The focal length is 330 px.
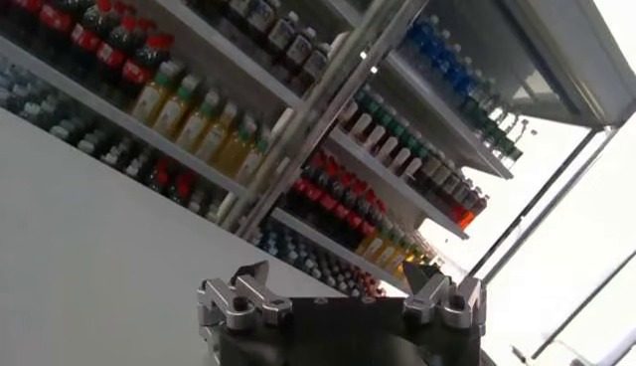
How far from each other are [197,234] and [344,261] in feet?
3.788

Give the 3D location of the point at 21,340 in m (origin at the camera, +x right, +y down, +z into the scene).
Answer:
(-0.220, 0.113, 0.242)

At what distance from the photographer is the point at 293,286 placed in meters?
0.601

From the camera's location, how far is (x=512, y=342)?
3.020m

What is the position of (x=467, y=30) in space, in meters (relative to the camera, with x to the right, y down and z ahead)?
(0.703, -0.743, 1.532)

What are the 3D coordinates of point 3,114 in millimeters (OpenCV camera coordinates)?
(-436, -102, 451)

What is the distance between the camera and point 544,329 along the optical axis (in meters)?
3.086

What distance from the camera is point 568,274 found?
2.920 m

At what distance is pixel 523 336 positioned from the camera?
3.052 metres

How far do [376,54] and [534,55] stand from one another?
851 millimetres

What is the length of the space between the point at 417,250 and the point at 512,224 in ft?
1.390

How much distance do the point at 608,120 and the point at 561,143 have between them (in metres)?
0.807

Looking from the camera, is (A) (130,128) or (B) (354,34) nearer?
(A) (130,128)

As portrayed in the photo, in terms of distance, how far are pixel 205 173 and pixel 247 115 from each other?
0.857ft

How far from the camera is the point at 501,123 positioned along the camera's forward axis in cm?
145.3

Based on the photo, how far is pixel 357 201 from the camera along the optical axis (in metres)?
1.314

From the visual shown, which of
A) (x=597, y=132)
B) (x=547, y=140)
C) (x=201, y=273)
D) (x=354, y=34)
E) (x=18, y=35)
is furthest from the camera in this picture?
(x=547, y=140)

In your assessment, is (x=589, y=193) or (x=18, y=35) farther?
(x=589, y=193)

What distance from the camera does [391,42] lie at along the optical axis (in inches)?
40.33

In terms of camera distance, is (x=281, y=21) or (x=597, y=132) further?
(x=597, y=132)

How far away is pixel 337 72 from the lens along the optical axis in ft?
3.829

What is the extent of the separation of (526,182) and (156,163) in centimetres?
221.1

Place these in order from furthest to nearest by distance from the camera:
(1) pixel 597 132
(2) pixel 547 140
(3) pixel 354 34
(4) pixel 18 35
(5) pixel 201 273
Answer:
1. (2) pixel 547 140
2. (1) pixel 597 132
3. (3) pixel 354 34
4. (4) pixel 18 35
5. (5) pixel 201 273
